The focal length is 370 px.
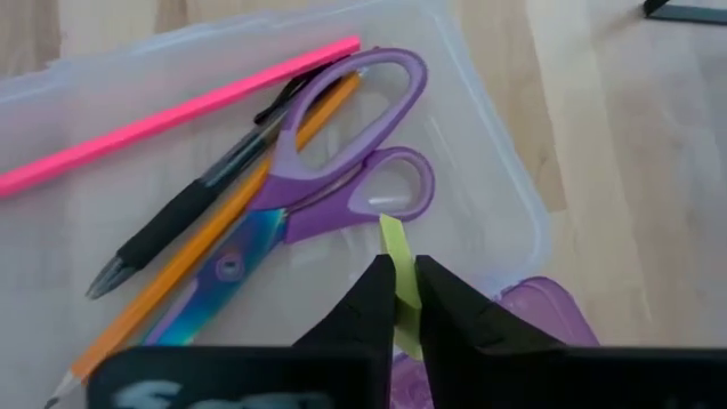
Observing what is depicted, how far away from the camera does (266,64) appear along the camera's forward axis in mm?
165

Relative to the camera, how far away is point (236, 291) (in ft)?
0.447

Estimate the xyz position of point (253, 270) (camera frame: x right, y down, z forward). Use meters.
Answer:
(-0.041, 0.024, 0.138)

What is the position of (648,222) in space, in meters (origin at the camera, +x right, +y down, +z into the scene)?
(0.169, 0.010, 0.217)

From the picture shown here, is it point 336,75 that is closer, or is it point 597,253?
point 336,75

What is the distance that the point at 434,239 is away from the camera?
0.572ft

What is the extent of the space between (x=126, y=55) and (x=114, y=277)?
0.289 feet

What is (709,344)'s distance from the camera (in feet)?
0.704

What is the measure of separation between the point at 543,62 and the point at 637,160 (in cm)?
8.4

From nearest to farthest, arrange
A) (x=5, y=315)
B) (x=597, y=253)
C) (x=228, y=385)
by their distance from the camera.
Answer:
1. (x=228, y=385)
2. (x=5, y=315)
3. (x=597, y=253)

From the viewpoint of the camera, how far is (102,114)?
14.3 cm

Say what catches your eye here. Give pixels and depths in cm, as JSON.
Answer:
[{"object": "orange pencil", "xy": [170, 273], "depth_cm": 13.1}, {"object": "black pen", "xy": [169, 223], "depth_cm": 13.4}, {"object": "pink pen", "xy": [171, 113], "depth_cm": 14.1}]

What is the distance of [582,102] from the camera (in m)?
0.217

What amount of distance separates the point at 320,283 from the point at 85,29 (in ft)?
0.452

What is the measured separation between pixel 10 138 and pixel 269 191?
94 millimetres

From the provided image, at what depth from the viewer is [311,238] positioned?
0.156 m

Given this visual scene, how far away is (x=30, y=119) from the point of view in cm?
13.6
